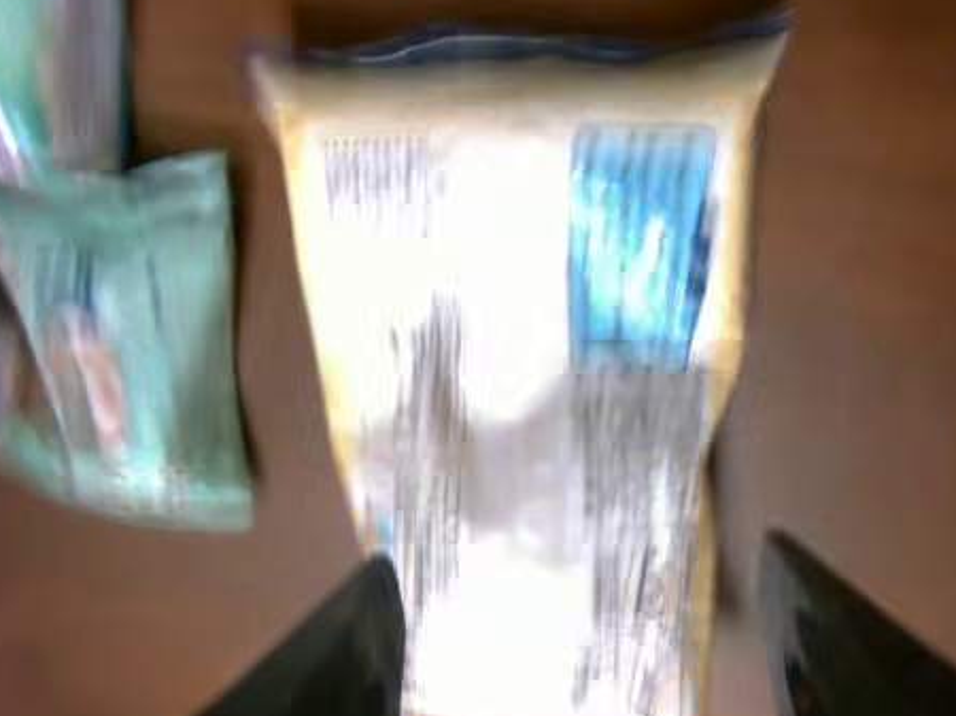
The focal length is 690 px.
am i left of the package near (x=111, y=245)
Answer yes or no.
no

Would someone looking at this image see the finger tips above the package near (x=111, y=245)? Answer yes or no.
no

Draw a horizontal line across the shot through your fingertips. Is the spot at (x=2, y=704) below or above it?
below

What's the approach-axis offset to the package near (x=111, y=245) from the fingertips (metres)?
0.11 metres

